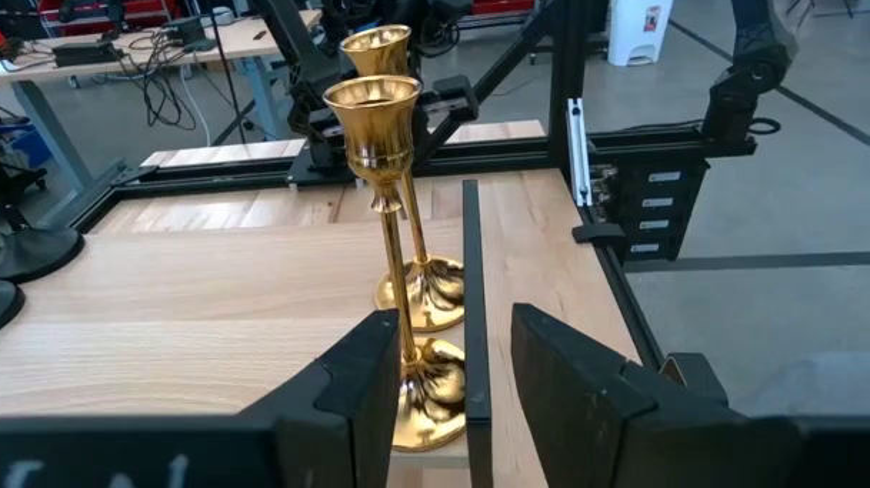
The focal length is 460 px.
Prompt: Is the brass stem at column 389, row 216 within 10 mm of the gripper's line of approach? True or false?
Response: false

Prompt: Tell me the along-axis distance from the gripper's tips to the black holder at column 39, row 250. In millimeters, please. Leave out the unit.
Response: 246

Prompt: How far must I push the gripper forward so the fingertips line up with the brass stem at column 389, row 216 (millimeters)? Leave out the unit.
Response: 71

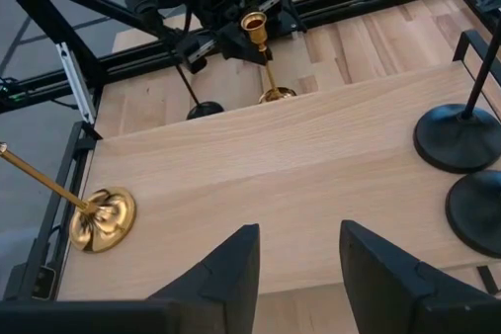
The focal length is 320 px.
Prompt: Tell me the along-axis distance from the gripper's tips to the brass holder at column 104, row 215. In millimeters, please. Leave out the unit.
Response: 166

